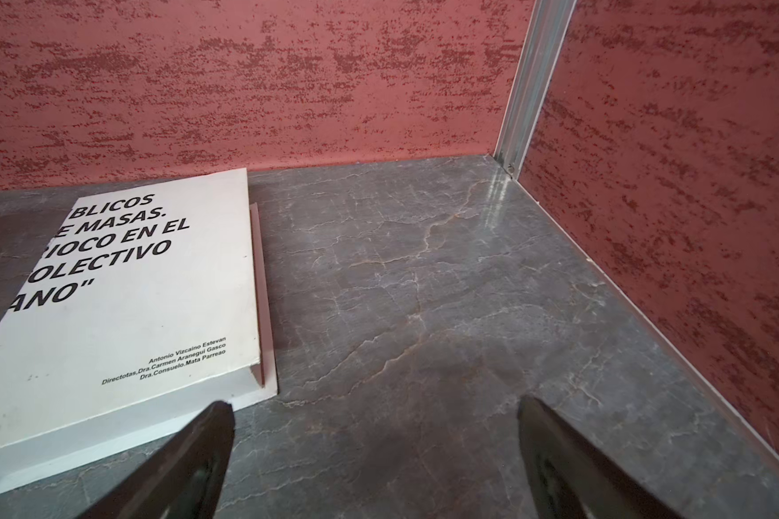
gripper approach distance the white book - 0.073 metres.
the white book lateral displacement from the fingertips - Left: 0.148 metres.
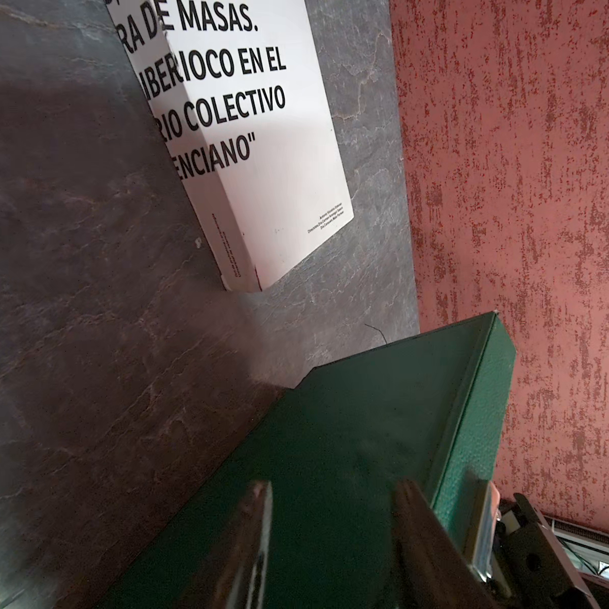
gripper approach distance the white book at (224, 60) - 0.213 metres.
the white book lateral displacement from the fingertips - Left: 0.072 metres.
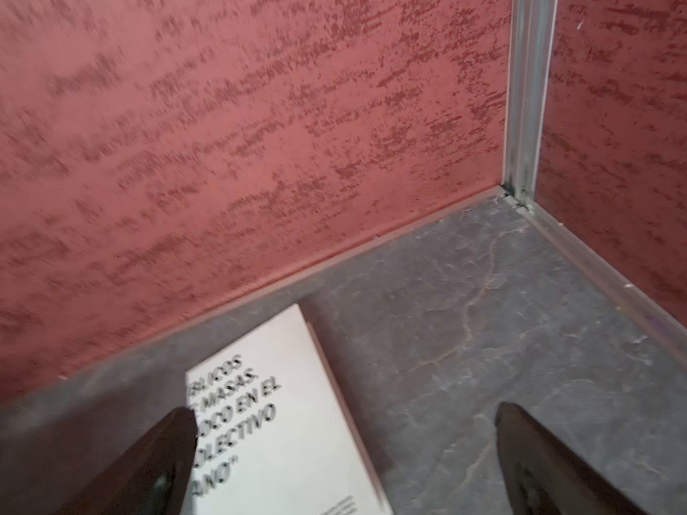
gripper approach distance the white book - 0.103 metres.
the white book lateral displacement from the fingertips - Left: 0.050 metres.
